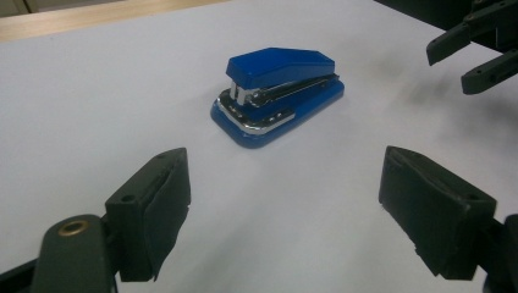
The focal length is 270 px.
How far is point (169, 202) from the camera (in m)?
0.080
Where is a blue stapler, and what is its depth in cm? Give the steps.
Position in the image: (263, 105)
Opposite edges: (251, 52), (294, 126)
Size in the image = √((294 − 251)² + (126 − 52)²) = 86 px
Actual size ≈ 6.7 cm
Distance = focal length × actual size ÷ size in the image = 270 × 6.7 ÷ 86 = 21.0 cm
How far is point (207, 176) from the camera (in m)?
0.177
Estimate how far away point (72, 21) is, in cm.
28.5
